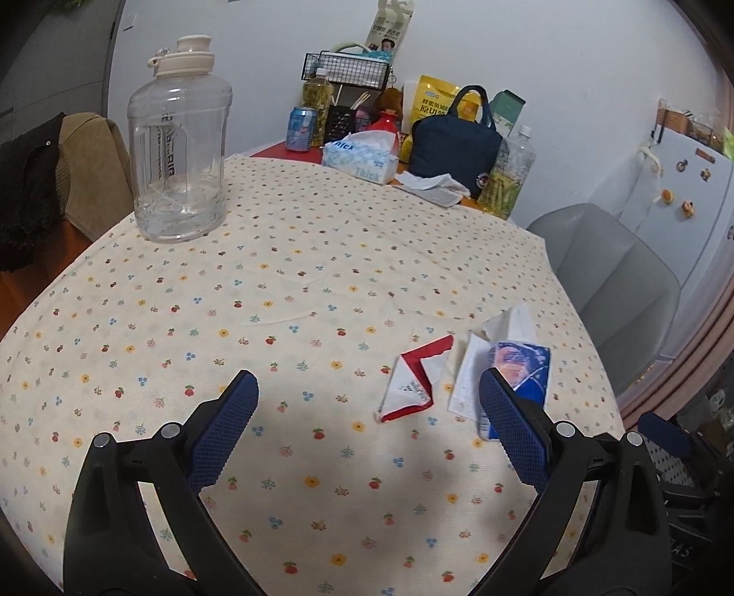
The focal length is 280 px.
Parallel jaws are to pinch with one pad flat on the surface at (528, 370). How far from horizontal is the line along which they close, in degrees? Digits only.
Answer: 59
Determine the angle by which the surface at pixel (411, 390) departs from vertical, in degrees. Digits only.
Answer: 80
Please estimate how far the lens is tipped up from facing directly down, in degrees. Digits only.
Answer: 50
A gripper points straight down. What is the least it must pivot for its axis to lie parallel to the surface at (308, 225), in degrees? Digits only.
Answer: 90
